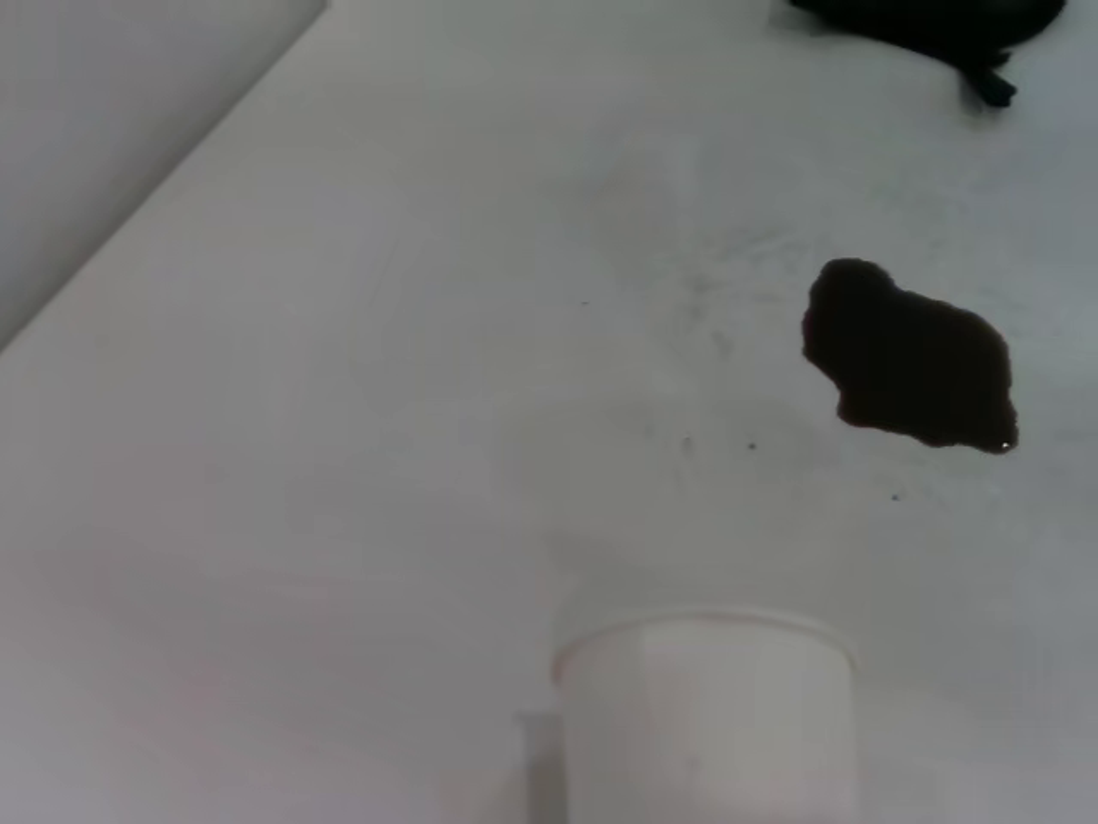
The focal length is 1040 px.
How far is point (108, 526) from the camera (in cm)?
35.7
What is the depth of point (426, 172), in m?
0.461
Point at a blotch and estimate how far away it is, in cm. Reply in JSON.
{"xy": [904, 357], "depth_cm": 36.1}
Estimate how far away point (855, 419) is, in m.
0.347
